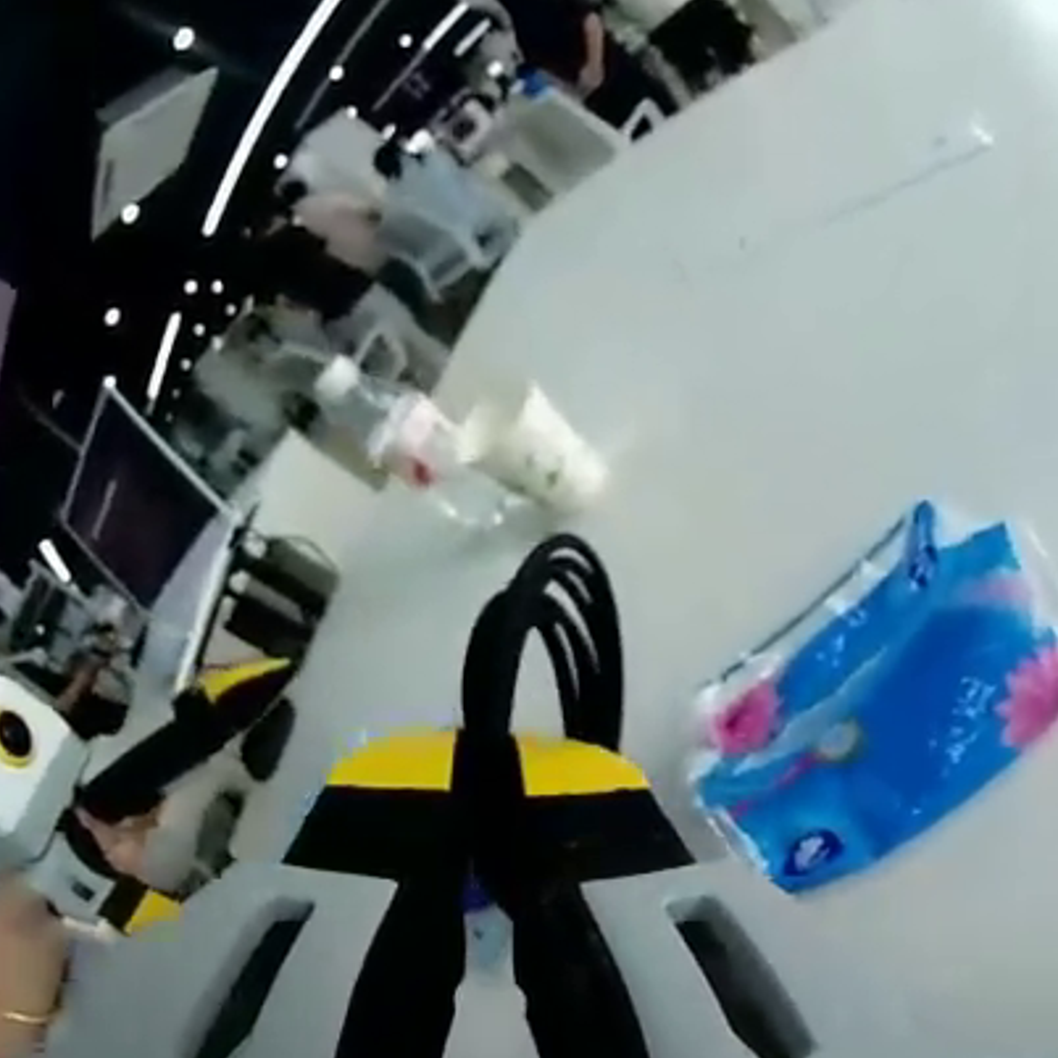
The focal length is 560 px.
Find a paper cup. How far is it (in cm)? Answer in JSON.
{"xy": [517, 440], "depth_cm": 32.8}
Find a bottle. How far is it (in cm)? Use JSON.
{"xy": [388, 419], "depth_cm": 38.6}
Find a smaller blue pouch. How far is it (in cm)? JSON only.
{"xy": [861, 722], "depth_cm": 13.7}
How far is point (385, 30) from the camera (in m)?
3.886
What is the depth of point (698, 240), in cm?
45.0
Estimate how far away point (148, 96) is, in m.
2.040
